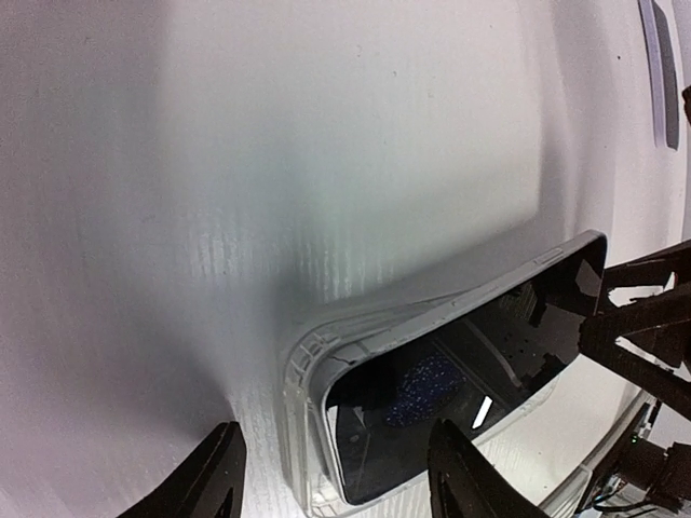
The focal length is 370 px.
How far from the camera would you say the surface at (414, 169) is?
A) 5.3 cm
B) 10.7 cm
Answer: B
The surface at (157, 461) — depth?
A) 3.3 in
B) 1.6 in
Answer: A
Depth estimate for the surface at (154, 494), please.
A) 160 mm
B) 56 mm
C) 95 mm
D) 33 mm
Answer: B
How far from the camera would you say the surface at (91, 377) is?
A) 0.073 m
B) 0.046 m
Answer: A
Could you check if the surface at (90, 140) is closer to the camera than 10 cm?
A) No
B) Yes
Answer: B
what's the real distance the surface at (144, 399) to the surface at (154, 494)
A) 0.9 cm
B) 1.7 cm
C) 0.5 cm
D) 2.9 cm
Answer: D
